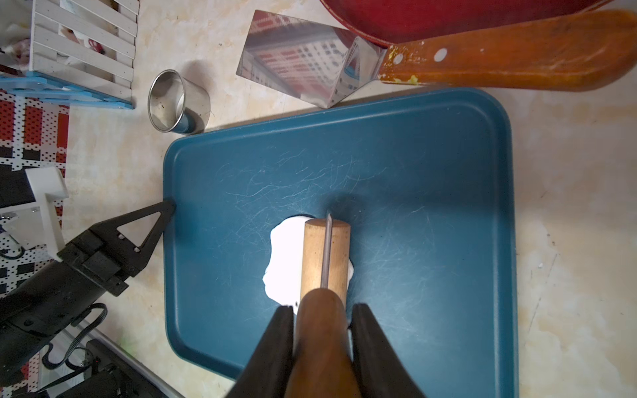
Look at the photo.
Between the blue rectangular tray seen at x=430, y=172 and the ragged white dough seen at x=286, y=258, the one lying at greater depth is the ragged white dough.
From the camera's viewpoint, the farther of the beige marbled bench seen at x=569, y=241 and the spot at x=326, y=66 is the spot at x=326, y=66.
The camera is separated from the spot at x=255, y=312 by 0.247 m.
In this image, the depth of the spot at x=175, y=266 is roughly 0.300 m.
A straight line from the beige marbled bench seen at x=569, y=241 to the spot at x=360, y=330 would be 0.176 m long.
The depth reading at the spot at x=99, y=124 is 0.383 m.
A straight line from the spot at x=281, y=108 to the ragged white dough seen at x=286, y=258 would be 0.148 m long.
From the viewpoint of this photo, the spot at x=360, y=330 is 0.066 m away.
